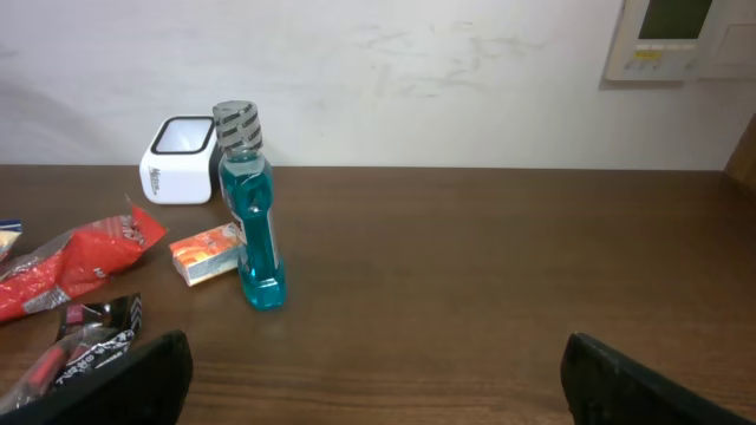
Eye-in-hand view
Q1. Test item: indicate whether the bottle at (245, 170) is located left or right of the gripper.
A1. Left

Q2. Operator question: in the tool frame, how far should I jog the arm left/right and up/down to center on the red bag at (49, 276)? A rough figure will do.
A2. Left 29 centimetres; down 12 centimetres

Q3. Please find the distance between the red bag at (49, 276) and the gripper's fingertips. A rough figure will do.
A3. Around 37 centimetres

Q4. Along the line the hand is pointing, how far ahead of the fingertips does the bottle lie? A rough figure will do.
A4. Around 19 centimetres

